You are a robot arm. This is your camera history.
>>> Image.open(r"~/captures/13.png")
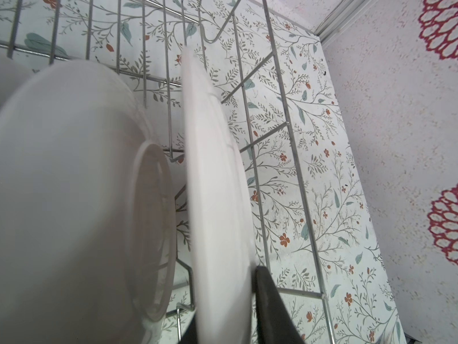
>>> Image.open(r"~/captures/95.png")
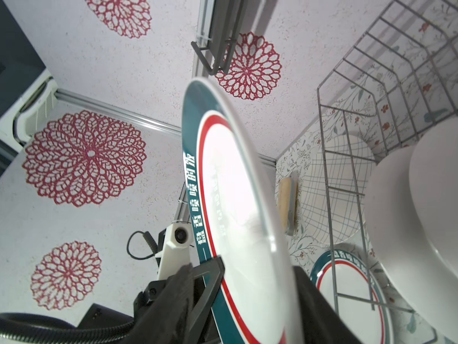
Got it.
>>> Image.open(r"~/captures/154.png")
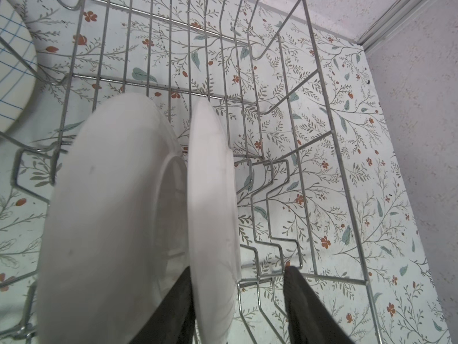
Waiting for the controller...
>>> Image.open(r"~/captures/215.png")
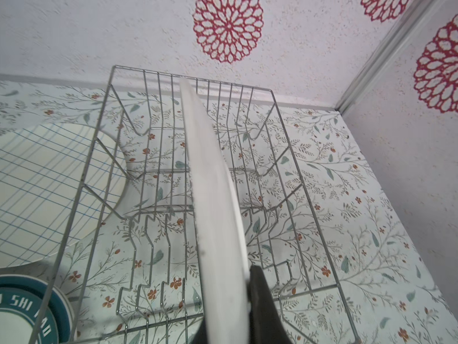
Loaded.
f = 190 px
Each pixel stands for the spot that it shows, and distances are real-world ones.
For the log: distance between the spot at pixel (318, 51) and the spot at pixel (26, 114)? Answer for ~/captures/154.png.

That's roughly 515mm.

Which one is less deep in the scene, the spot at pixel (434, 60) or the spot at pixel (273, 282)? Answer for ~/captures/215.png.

Looks like the spot at pixel (273, 282).

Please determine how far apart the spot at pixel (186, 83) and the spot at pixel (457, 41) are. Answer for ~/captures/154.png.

565mm

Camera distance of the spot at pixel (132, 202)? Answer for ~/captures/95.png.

Approximately 738mm.

